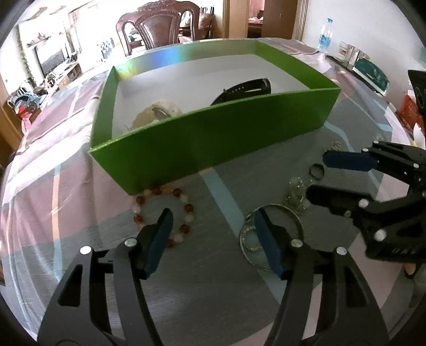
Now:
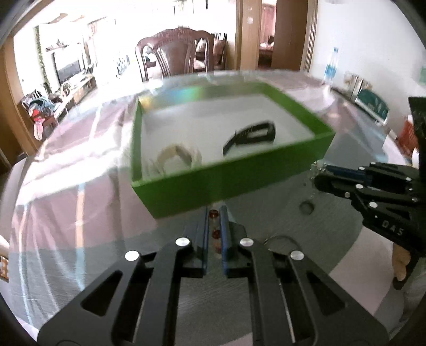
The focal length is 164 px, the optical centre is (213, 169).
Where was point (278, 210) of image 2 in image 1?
[281, 176]
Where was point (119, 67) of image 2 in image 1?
[104, 51]
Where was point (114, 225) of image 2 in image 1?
[88, 208]
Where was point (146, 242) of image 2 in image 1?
[121, 225]
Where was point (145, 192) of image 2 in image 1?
[108, 159]
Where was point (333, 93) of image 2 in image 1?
[328, 60]
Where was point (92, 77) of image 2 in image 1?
[77, 64]
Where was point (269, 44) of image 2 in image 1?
[258, 18]
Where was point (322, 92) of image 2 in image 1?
[317, 59]
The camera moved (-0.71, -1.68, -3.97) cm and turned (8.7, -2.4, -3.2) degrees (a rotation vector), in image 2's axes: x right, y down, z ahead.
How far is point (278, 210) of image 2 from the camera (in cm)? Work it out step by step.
In image 1: (281, 176)
Lens distortion: too large to triangulate
Estimated depth ≈ 19.4 cm
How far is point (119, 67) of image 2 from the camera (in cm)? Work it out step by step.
In image 1: (104, 51)
Lens distortion: too large to triangulate
Estimated depth ≈ 331.0 cm
